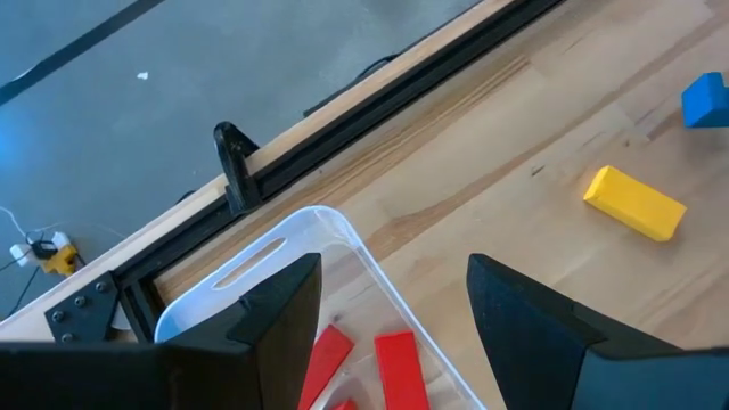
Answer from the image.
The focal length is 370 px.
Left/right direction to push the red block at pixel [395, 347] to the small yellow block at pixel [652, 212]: right.
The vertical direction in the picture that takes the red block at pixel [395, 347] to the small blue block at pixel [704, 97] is up.
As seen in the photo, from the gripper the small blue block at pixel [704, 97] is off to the right.
